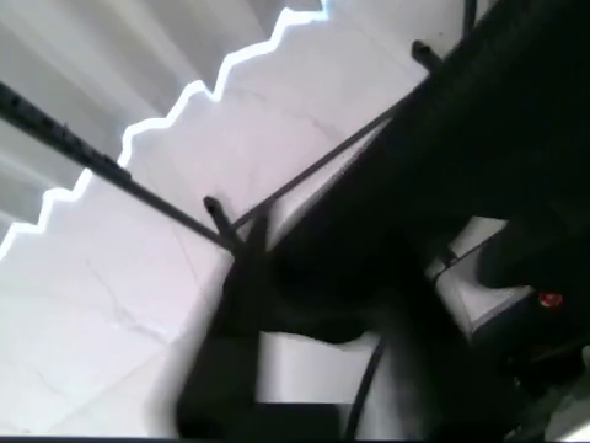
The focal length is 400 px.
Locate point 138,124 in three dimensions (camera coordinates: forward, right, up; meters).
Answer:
(1.299, -0.517, 0.317)

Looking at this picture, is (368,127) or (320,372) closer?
(320,372)

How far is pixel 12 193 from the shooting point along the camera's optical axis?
1.235 meters

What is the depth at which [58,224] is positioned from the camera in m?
1.268

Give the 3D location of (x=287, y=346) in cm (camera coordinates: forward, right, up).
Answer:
(93.5, -2.0, -29.3)

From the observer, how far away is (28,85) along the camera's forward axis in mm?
1043

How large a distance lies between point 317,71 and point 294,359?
31.87 inches

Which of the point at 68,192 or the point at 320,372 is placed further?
the point at 68,192

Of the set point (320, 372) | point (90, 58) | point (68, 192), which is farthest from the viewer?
point (68, 192)

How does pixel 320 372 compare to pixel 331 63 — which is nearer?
pixel 320 372

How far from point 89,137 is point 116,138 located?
0.274 feet

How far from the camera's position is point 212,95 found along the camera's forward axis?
1266 millimetres

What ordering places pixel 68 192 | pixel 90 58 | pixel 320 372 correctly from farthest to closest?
pixel 68 192
pixel 90 58
pixel 320 372

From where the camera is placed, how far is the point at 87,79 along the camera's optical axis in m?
1.122

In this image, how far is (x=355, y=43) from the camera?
1182mm

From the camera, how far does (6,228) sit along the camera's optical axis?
4.229 feet

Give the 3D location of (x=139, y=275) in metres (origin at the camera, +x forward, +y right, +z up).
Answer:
(1.126, -0.445, -0.154)

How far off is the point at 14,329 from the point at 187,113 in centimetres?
84.6

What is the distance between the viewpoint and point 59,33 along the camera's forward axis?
3.265ft

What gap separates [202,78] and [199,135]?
196mm

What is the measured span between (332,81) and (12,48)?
834 millimetres

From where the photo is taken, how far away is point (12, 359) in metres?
1.133

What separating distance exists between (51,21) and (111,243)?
608 mm
